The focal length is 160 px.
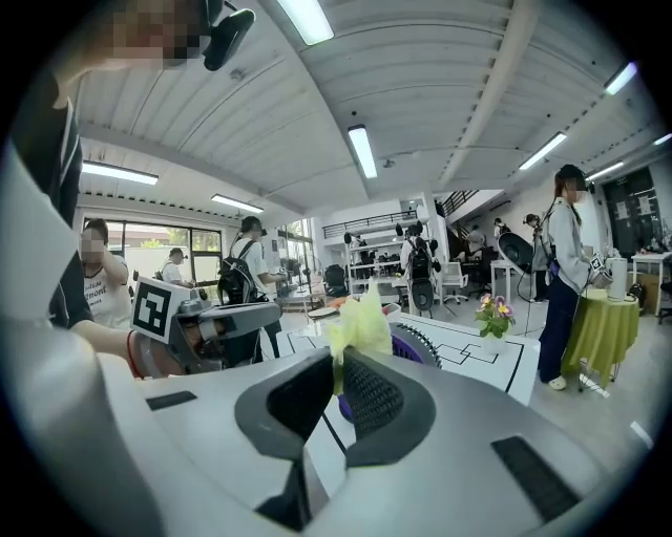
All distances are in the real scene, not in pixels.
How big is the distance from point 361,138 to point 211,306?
212.5 cm

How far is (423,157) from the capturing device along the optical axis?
7.803 feet

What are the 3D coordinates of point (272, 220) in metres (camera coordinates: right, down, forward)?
(-2.095, -1.559, 4.588)

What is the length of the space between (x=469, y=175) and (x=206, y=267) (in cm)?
700.8

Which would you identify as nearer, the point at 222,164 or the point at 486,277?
the point at 222,164

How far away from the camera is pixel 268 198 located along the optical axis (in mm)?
3071

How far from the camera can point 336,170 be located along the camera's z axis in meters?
2.64

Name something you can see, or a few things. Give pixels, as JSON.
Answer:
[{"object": "yellow cloth", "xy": [361, 318]}]

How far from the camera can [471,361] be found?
0.992ft

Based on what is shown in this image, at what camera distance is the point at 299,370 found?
0.08 m

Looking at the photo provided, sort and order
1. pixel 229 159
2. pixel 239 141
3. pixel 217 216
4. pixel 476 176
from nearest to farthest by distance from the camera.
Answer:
pixel 239 141 → pixel 229 159 → pixel 476 176 → pixel 217 216

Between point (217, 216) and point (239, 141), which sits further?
point (217, 216)

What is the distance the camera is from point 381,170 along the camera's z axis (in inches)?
110.60

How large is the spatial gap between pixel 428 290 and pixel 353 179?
2560 millimetres

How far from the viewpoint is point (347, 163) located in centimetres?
244.6

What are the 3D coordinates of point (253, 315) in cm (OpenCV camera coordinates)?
(-10.9, 5.6, 18.2)

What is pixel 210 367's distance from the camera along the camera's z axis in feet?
0.48

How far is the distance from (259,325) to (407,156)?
3346mm
